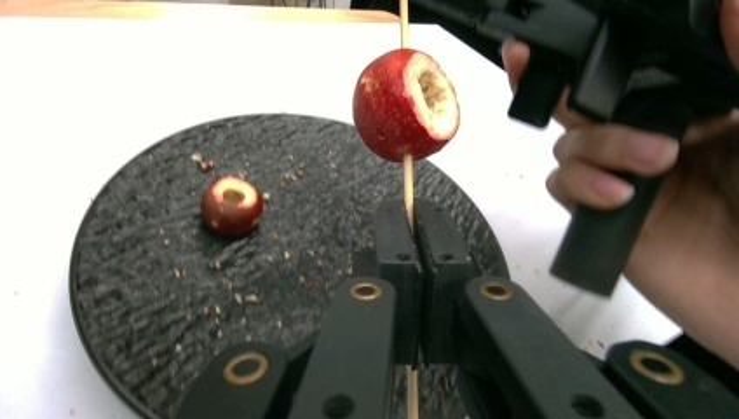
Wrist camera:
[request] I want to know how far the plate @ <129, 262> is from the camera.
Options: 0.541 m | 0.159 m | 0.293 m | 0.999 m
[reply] 0.159 m
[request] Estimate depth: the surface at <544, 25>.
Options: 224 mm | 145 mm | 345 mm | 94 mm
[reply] 145 mm
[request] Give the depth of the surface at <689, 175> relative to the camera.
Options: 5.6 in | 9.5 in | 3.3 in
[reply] 5.6 in
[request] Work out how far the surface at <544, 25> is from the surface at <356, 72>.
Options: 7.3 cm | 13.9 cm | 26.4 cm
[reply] 26.4 cm
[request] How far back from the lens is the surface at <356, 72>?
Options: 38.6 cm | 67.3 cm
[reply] 38.6 cm
